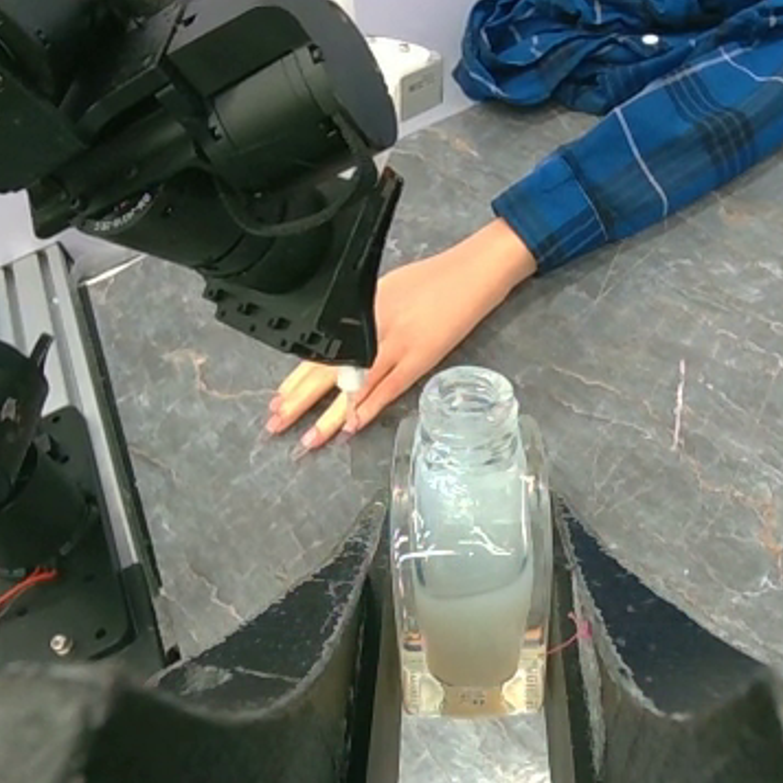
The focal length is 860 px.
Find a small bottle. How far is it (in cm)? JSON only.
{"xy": [470, 512], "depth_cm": 10.8}
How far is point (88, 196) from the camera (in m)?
0.30
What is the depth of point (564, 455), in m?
0.49
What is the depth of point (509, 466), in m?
0.11
